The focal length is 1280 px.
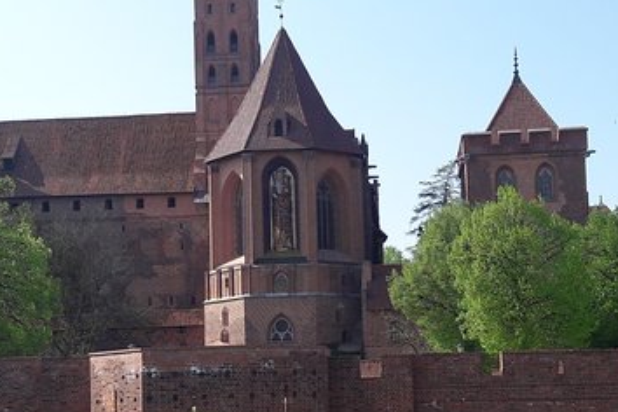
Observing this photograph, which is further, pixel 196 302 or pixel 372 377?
pixel 196 302

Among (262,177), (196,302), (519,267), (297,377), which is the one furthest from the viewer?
(196,302)

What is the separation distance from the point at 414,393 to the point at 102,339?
29.6 m

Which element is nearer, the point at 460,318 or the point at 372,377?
the point at 372,377

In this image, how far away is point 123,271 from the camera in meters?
61.4

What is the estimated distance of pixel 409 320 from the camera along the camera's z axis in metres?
44.1

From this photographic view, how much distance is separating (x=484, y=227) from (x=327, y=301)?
10.6 metres

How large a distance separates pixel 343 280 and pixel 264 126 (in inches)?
254

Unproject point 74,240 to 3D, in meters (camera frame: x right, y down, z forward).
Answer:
(-10.53, 1.55, 58.42)

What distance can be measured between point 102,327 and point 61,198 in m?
12.8

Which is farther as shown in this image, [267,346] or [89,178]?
[89,178]

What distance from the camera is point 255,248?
1872 inches

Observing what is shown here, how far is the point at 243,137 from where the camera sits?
48.1 m

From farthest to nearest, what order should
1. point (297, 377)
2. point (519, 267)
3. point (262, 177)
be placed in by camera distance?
point (262, 177) > point (519, 267) > point (297, 377)

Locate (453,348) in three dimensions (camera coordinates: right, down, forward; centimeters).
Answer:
(466, 460, 4126)

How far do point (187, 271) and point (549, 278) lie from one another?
2954 centimetres

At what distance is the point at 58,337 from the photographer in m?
49.0

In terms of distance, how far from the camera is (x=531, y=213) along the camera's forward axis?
1549 inches

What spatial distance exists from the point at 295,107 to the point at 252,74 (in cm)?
2307

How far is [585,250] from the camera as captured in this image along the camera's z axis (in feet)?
128

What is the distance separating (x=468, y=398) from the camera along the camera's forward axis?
24.7 m

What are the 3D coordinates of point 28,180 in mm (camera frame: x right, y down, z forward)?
(-13857, -1232, 64691)

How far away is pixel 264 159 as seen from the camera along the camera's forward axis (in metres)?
47.7
